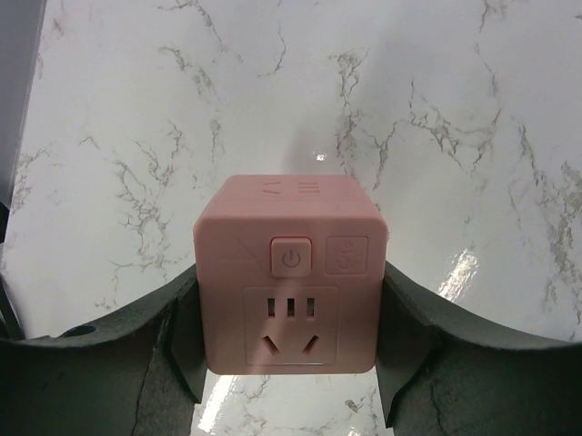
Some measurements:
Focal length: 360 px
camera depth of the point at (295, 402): 24.6 centimeters
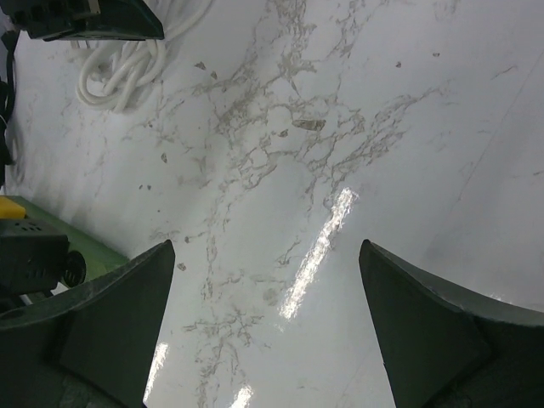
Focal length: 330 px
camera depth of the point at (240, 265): 27.1 centimeters
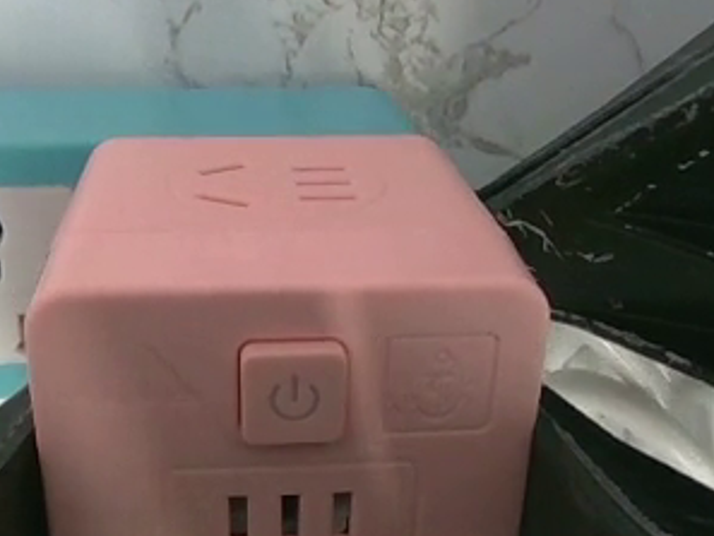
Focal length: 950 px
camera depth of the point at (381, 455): 11.0 centimeters
